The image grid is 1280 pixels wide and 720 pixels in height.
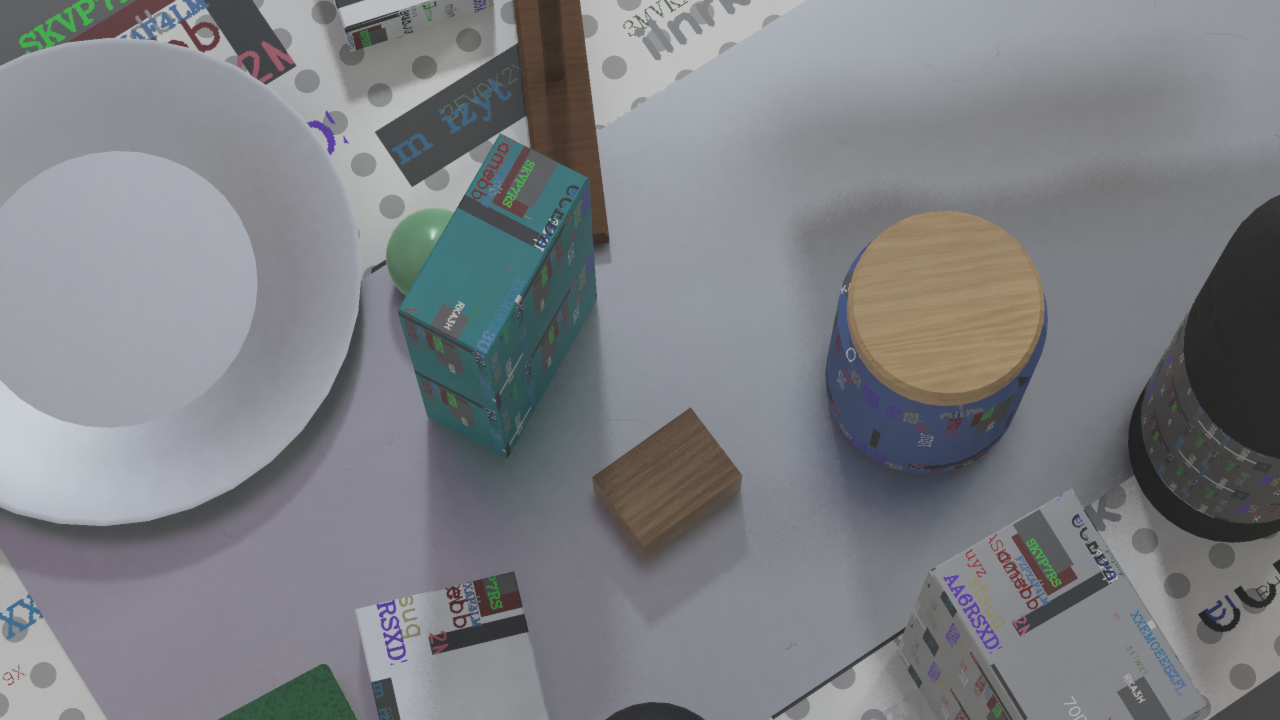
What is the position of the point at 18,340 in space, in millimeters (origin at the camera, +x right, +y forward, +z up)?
(-275, 1429, 9)

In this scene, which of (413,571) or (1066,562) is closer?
(1066,562)

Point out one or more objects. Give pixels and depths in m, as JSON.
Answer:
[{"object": "block", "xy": [667, 483], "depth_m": 1.384}, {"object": "plate", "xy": [159, 279], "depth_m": 1.436}]

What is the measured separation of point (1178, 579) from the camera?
4.601 feet

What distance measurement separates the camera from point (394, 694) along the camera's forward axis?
4.471ft

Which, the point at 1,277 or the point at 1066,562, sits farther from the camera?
the point at 1,277

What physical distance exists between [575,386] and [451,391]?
0.313 ft

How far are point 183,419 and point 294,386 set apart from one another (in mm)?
52

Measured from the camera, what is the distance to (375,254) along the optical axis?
56.81 inches

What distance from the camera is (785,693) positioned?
4.560 feet

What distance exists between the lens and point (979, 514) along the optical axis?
4.626 feet

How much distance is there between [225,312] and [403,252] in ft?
0.295

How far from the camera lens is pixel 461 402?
135.5cm

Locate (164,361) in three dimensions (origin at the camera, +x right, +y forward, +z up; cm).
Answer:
(-21.0, 142.6, -0.1)

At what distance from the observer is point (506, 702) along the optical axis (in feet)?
4.467

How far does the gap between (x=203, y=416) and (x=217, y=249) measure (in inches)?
3.06

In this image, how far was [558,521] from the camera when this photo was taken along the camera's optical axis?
1410 mm

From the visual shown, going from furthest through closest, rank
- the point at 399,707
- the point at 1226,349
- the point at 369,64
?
the point at 369,64
the point at 399,707
the point at 1226,349
